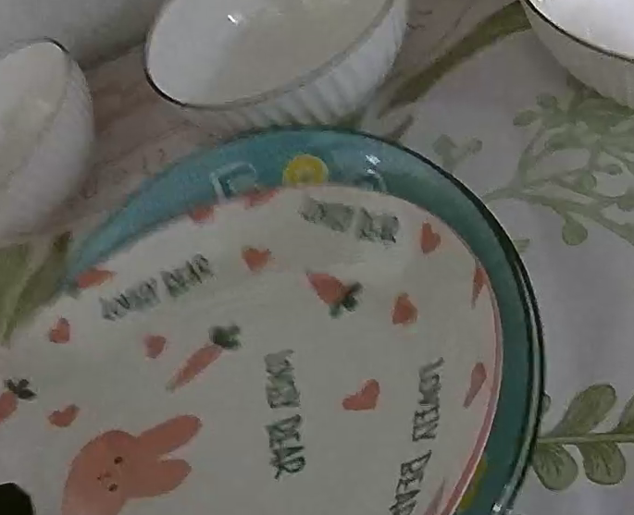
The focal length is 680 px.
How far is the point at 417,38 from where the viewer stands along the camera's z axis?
32.6cm

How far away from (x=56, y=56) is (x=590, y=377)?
1.006ft

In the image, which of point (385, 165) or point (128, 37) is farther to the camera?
point (128, 37)

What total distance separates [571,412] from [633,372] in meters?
0.03

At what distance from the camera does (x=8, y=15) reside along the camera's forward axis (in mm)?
383

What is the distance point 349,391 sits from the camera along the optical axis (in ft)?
0.62

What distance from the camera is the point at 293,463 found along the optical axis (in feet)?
0.60

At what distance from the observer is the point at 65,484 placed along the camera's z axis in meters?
0.20

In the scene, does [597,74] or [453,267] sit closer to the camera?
[453,267]

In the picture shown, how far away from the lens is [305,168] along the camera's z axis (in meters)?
0.26

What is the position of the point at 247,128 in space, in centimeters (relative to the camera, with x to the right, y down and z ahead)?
(-2.8, -5.3, 27.9)

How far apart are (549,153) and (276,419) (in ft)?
0.52

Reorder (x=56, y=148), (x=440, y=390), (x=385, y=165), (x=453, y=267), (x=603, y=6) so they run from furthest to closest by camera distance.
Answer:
1. (x=56, y=148)
2. (x=603, y=6)
3. (x=385, y=165)
4. (x=453, y=267)
5. (x=440, y=390)

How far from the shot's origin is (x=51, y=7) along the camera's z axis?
38.4 cm

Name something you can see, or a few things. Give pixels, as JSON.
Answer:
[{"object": "teal plate", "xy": [514, 330]}]

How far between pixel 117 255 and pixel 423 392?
130 mm

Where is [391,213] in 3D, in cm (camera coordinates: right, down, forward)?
(2.3, -1.4, 21.3)

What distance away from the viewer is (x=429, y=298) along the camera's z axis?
0.19 meters
